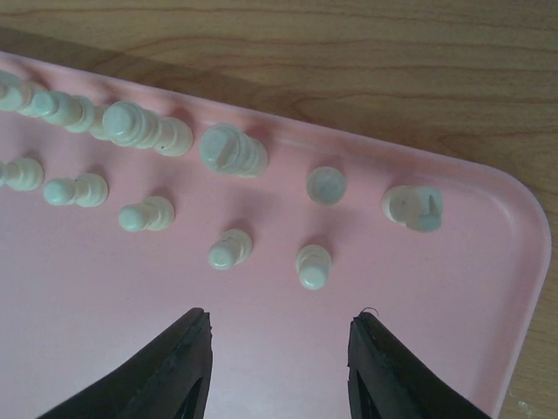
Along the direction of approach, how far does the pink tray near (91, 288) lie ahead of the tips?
Estimated 6.3 cm.
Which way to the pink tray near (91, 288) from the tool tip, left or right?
It's left for the pink tray near (91, 288).
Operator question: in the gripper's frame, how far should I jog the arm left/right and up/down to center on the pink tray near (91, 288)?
Shift 9.6 cm to the left and 3.8 cm down.
